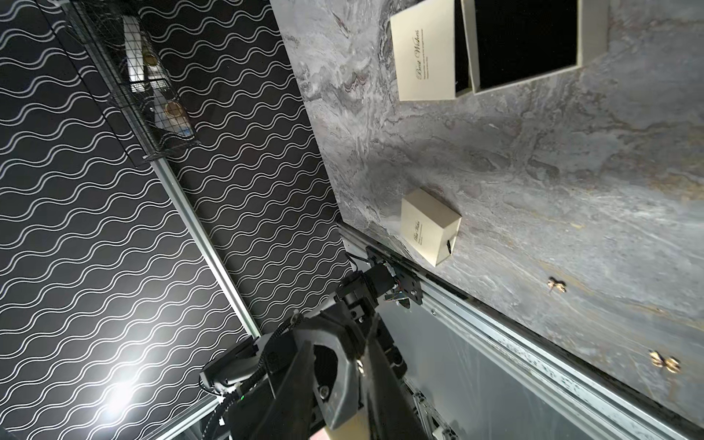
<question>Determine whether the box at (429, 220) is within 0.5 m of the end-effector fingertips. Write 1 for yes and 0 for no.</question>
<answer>1</answer>
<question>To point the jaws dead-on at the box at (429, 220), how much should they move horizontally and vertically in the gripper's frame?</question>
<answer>0.118 m to the right, 0.070 m down</answer>
